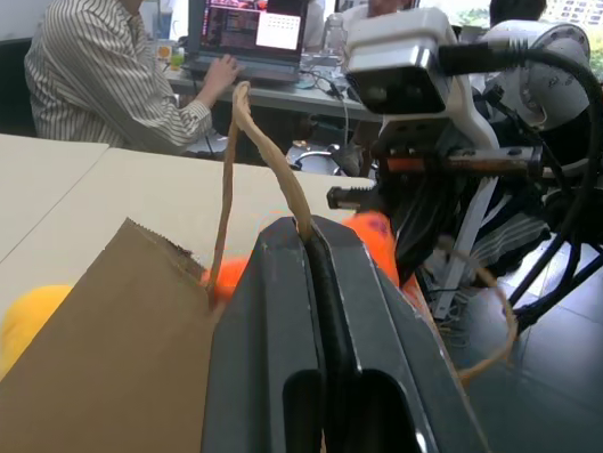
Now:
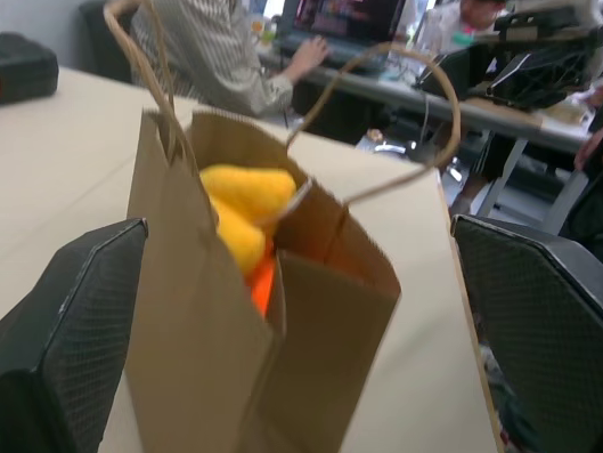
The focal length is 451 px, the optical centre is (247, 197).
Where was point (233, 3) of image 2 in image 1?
[135, 34]
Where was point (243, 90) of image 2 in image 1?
[160, 125]
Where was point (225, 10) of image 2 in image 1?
[128, 43]
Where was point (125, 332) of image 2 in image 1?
on the gripper
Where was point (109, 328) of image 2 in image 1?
on the gripper
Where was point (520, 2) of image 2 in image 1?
moved
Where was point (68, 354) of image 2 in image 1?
on the gripper
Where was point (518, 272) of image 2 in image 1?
on the gripper
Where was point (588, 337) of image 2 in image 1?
on the gripper
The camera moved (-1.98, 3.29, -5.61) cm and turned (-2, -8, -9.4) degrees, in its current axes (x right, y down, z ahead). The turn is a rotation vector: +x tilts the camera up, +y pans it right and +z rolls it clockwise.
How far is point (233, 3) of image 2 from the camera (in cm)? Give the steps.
Same point in image 1: (135, 34)
Lens distortion: small
Without the rotation = (135, 34) rotated by (2, 8, 9.4) degrees = (228, 9)
Shift in y = 9 − 3 = 6 px, too small to triangulate
Depth by eye ≈ 106.9 cm
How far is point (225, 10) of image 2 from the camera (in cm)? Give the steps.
Same point in image 1: (128, 43)
Lens distortion: small
Without the rotation = (128, 43) rotated by (2, 8, 9.4) degrees = (219, 17)
Shift in y = 17 − 10 = 7 px, too small to triangulate
Depth by eye ≈ 101.1 cm
